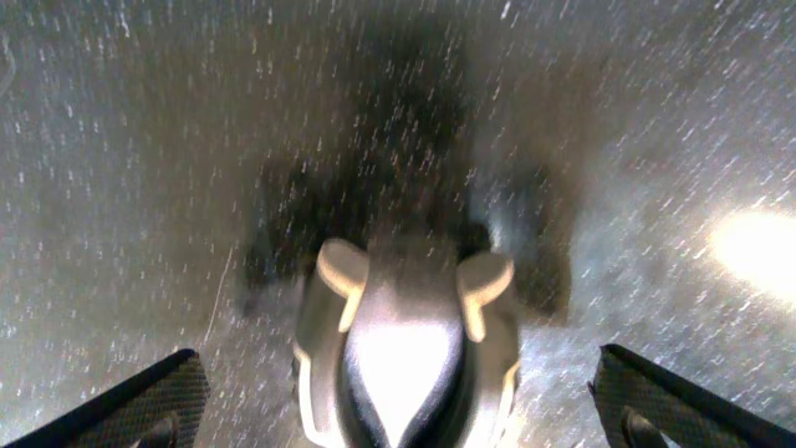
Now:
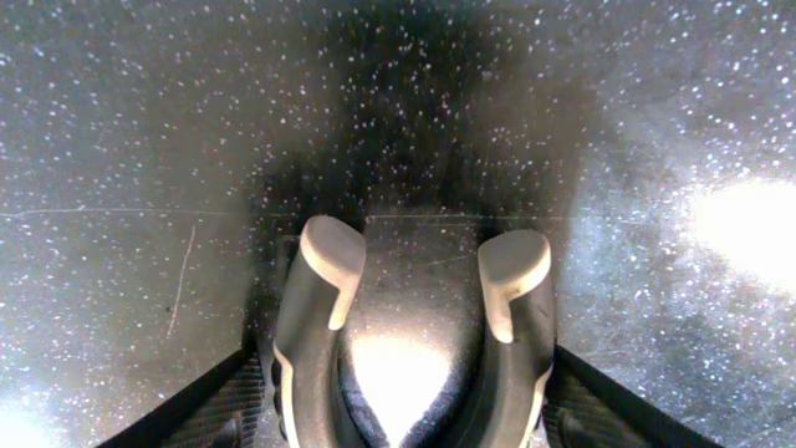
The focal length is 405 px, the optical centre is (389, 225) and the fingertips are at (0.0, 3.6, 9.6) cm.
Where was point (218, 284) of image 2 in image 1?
[248, 297]
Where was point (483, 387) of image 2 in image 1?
[465, 381]
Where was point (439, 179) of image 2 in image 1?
[426, 211]
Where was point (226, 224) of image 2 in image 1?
[257, 250]
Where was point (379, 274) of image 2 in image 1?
[380, 285]
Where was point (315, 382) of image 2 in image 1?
[327, 376]
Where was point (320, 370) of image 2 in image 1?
[331, 366]
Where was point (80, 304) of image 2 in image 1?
[135, 315]
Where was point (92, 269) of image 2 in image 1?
[148, 286]
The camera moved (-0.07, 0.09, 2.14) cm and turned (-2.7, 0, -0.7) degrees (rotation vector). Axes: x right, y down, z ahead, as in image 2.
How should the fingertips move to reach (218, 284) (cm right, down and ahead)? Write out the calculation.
Same point in image 1: (248, 297)
Lens distortion: small
Without the rotation = (248, 297) rotated by (2.7, 0, 0.7) degrees = (248, 276)
Shift in x = 248 - 218 = 30 px
Pixels from centre = 248 - 389 = -141 px
Depth = (focal length * move right - pixels from centre * move ahead) / shift = (405 * (-0.07) - (-141) * 2.14) / 30 = (-28.35 - (-301.74)) / 30 = 273.39 / 30 = 9.1 cm
Right of the camera = (x - centre x) * depth / focal length = (218 - 389) * 9.1 / 405 = -3.8 cm
Down from the camera = (y - centre y) * depth / focal length = (284 - 225) * 9.1 / 405 = 1.3 cm
Offset = (right, down, depth) - fingertips = (-3.8, 1.3, 9.1) - (0.0, 3.6, 9.6) = (-3.8, -2.3, -0.5) cm
Between the fingers? no
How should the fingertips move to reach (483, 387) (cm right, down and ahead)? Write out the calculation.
Same point in image 1: (465, 381)
Lens distortion: small
Without the rotation = (465, 381) rotated by (2.7, 0, 0.7) degrees = (462, 360)
Shift in y = 360 - 387 = -27 px
Pixels from centre = 360 - 225 = 135 px
Depth = (focal length * move down - pixels from centre * move ahead) / shift = (405 * 0.09 - 135 * 2.14) / (-27) = (36.45 - 288.9) / (-27) = -252.45 / (-27) = 9.3 cm
Right of the camera = (x - centre x) * depth / focal length = (483 - 389) * 9.3 / 405 = 2.2 cm
Down from the camera = (y - centre y) * depth / focal length = (387 - 225) * 9.3 / 405 = 3.7 cm
Offset = (right, down, depth) - fingertips = (2.2, 3.7, 9.3) - (0.0, 3.6, 9.6) = (2.2, 0.1, -0.3) cm
Between the fingers? maybe
